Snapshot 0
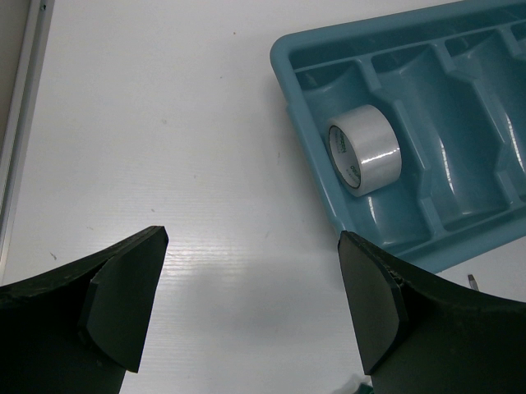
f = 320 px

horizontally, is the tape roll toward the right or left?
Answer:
Right
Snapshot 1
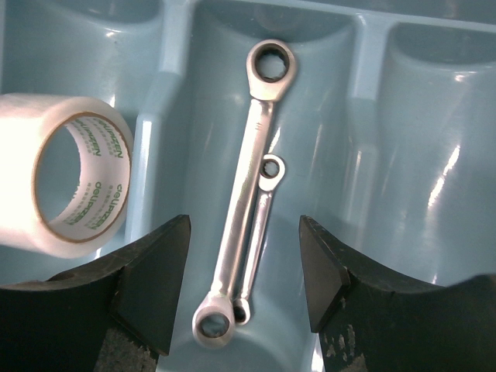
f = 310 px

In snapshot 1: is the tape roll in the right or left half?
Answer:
Left
